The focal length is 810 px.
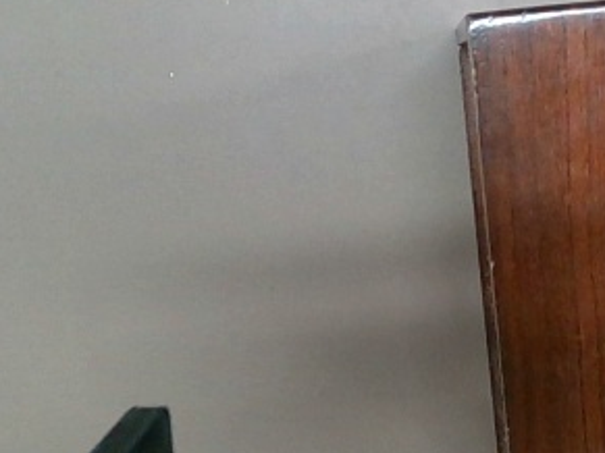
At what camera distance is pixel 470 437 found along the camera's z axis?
59.7cm

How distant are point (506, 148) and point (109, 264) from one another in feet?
1.157

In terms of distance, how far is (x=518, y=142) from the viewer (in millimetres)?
346

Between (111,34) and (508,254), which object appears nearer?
(508,254)

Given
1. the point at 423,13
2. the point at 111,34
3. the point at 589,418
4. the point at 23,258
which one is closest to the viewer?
the point at 589,418

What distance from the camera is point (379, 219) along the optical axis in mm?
574

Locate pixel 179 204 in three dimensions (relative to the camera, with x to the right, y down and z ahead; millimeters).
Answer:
(-85, -17, 594)

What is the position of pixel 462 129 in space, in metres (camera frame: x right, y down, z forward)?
(0.112, -0.067, 0.552)

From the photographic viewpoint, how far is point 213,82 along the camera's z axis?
57.2 cm

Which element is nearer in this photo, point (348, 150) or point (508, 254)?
point (508, 254)

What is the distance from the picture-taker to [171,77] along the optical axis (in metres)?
0.576

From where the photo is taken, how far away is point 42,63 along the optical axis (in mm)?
587

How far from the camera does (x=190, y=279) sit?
0.605 meters

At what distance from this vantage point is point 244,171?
0.582m

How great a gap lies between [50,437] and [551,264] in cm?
43.5

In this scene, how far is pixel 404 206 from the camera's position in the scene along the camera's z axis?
0.570 meters

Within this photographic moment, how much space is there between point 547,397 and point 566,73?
0.490ft

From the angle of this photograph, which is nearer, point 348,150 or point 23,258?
point 348,150

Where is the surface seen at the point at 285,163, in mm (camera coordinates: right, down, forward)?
(-11, -45, 576)

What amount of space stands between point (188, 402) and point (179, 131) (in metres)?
0.199

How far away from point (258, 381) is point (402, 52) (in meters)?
0.260

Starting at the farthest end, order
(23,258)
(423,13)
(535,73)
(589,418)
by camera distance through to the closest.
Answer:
(23,258)
(423,13)
(589,418)
(535,73)

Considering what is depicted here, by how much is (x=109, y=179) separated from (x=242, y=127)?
102 mm
